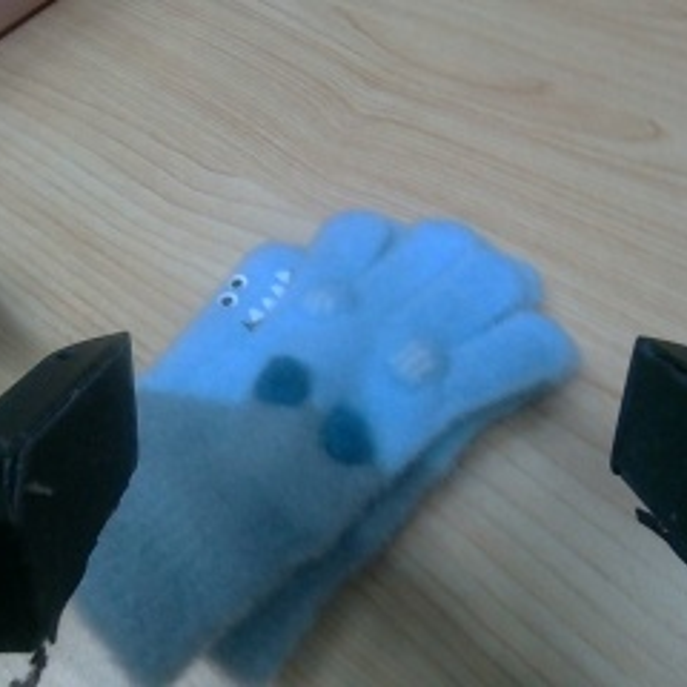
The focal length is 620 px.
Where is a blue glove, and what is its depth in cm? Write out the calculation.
Location: (339, 430)
Opposite edges: (187, 327), (394, 533)
Span in pixels = sqrt((394 - 187)^2 + (533 - 327)^2) = 292 px
Physical span ≈ 7.4 cm
Distance from the camera = focal length * physical span / span in pixels = 620 * 7.4 / 292 = 15.7 cm
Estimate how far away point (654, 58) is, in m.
0.222
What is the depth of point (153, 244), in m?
0.206
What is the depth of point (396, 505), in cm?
14.4
